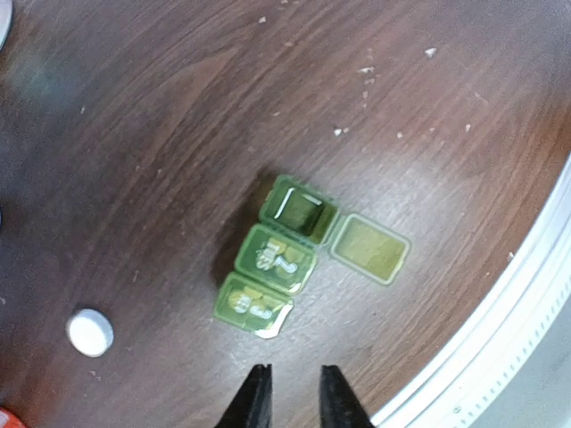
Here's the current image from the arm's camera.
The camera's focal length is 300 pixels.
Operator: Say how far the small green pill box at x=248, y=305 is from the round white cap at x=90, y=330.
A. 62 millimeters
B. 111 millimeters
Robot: B.
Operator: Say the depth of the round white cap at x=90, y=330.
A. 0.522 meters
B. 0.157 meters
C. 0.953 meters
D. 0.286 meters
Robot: B.
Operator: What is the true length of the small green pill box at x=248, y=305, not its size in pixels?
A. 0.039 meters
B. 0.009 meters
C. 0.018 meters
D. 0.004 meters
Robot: A.
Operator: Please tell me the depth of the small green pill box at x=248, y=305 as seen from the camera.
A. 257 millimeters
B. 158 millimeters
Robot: B.
